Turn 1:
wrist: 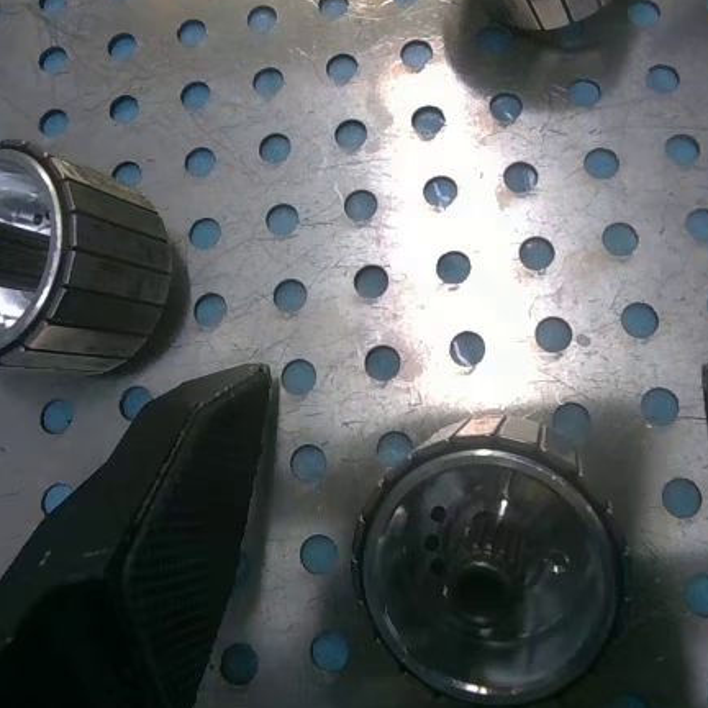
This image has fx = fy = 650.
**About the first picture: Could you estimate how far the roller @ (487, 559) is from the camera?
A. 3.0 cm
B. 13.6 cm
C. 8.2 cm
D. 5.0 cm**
C

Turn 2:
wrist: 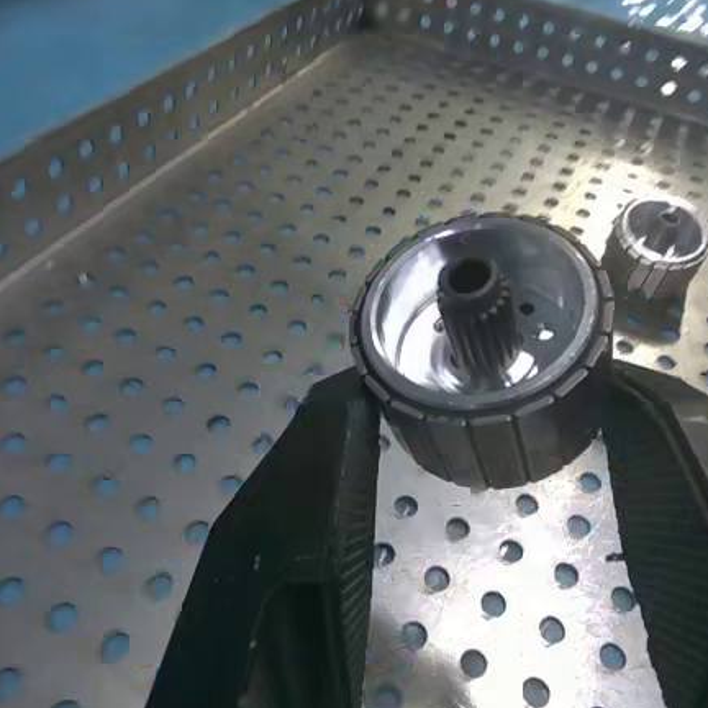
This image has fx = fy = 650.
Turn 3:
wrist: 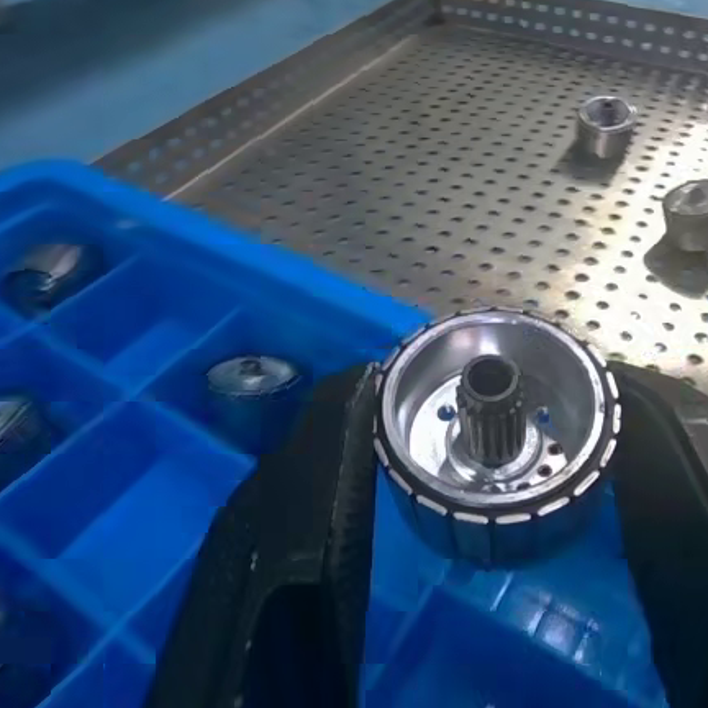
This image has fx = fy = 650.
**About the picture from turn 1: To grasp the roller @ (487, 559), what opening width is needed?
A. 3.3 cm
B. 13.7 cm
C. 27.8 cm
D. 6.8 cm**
A

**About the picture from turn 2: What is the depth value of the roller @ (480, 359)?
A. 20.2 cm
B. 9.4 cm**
B

